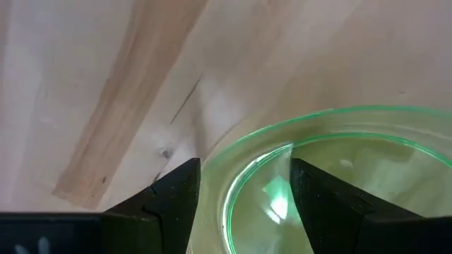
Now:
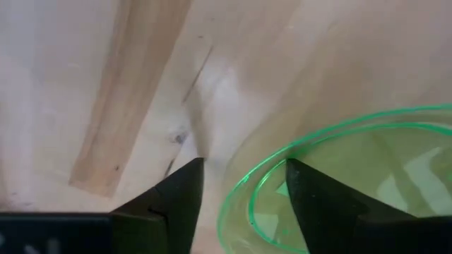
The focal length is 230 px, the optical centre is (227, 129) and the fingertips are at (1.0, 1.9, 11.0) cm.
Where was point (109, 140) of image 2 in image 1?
[100, 151]
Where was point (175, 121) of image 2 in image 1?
[164, 137]
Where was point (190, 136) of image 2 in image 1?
[177, 151]
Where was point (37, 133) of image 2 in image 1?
[29, 141]
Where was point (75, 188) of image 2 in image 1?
[58, 199]
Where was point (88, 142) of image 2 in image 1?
[80, 151]
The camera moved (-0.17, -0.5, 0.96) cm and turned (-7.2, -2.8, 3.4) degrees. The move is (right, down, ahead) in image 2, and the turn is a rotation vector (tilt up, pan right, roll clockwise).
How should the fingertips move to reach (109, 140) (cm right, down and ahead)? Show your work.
Same point in image 1: (100, 151)
Lens distortion: small
Without the rotation = (100, 151) rotated by (7.2, 2.8, -3.4) degrees = (116, 129)
Parallax in y = 129 - 140 = -11 px
Pixels from centre = 129 - 129 = 0 px
Depth = (focal length * move down - pixels from centre * move ahead) / parallax = (230 * (-0.5) - 0 * 0.96) / (-11) = (-115 - 0) / (-11) = -115 / (-11) = 10.5 cm
Right of the camera = (x - centre x) * depth / focal length = (109 - 227) * 10.5 / 230 = -5.4 cm
Down from the camera = (y - centre y) * depth / focal length = (140 - 129) * 10.5 / 230 = 0.5 cm
Offset = (right, down, depth) - fingertips = (-5.4, 0.5, 10.5) - (1.0, 1.9, 11.0) = (-6.4, -1.4, -0.5) cm
Would closing now pinch that exact spot? no
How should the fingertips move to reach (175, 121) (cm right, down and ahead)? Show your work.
Same point in image 1: (164, 137)
Lens distortion: small, but the shift is too small to rely on once the turn is undone
Estimated depth: about 9.6 cm
Right of the camera = (x - centre x) * depth / focal length = (175 - 227) * 9.6 / 230 = -2.2 cm
Down from the camera = (y - centre y) * depth / focal length = (121 - 129) * 9.6 / 230 = -0.3 cm
Offset = (right, down, depth) - fingertips = (-2.2, -0.3, 9.6) - (1.0, 1.9, 11.0) = (-3.2, -2.2, -1.4) cm
Would closing now pinch that exact spot? no
